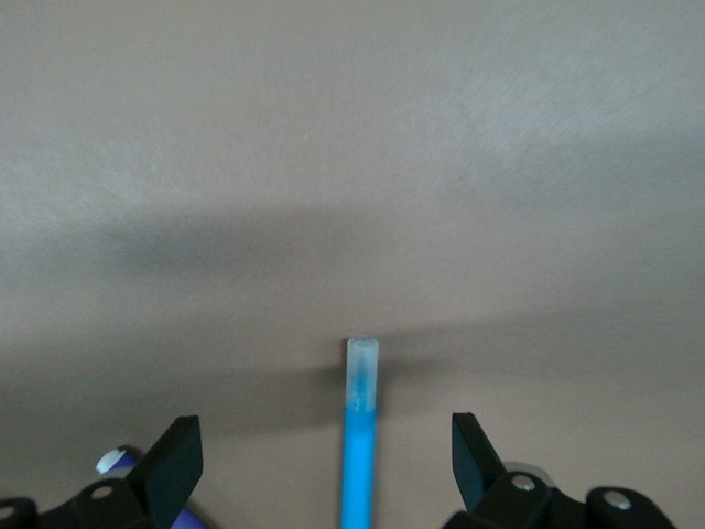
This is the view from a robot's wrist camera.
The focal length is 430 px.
So how far away from us is the surface at x=160, y=200 in this picture (cm)? A rough figure will do.
It's 20 centimetres away.
Is the surface at x=49, y=255 less than 30 centimetres out from the lens? Return a boolean.
true
How far apart are the surface at x=172, y=32 and the surface at x=197, y=192 in real space, point to point (cm)? A rough figure will do.
roughly 7 centimetres
Taking depth into account, what's the distance between the surface at x=581, y=280 and the surface at x=49, y=255 (cm)? A rough figure will do.
Roughly 26 centimetres in a straight line.
From where this photo was taken, how far away is the surface at x=397, y=440 (cm)? A rough figure will do.
It's about 23 centimetres away.
